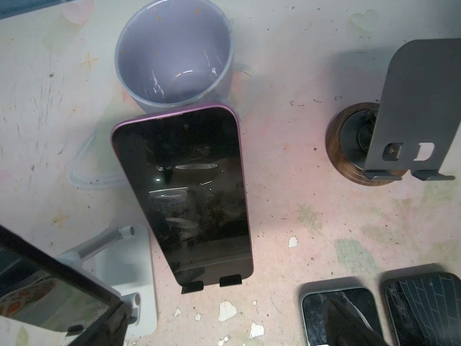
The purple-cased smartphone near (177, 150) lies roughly 0.08m from the fingertips.
